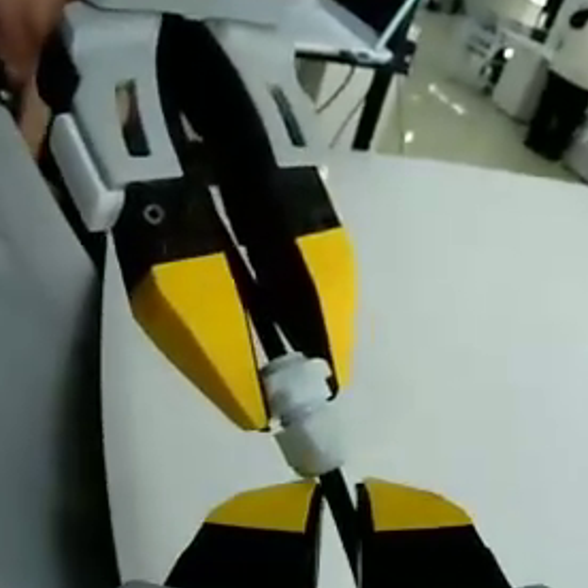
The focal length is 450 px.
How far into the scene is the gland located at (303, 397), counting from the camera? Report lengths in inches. It's 5 inches away.
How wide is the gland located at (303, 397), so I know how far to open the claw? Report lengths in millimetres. 16 millimetres, roughly.
